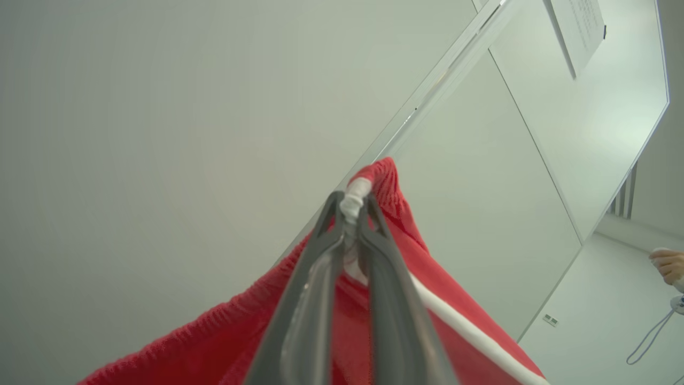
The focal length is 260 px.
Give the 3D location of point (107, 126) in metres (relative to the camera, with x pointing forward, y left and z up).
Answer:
(0.378, 0.350, 0.087)

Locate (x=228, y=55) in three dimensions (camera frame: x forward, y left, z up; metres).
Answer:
(0.402, 0.175, 0.200)

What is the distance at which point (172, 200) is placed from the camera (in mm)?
433

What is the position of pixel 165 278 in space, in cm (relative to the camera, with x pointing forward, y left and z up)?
(46.7, 32.1, -17.1)

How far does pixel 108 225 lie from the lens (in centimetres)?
41.5

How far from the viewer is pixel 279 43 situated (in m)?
0.420

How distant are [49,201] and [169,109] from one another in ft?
0.757

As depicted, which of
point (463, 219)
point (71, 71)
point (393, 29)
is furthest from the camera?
point (463, 219)

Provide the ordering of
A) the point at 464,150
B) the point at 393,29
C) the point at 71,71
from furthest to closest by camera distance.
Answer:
1. the point at 464,150
2. the point at 393,29
3. the point at 71,71

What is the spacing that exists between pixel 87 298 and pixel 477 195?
0.847 meters

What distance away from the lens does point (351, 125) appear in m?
0.498

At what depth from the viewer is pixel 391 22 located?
1.532 ft

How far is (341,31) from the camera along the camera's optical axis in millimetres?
446

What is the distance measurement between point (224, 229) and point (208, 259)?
0.068 m

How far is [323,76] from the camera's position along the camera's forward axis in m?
0.458

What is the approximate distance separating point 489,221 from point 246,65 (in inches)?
27.75

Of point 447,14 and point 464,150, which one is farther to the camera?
point 464,150

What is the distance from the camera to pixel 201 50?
0.386m

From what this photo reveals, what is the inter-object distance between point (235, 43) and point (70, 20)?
215 mm

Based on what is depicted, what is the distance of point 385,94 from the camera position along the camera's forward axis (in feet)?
1.675

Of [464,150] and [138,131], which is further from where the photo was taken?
[464,150]

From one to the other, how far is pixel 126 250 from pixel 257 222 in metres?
0.222

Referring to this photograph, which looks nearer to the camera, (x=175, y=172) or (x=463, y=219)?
(x=175, y=172)
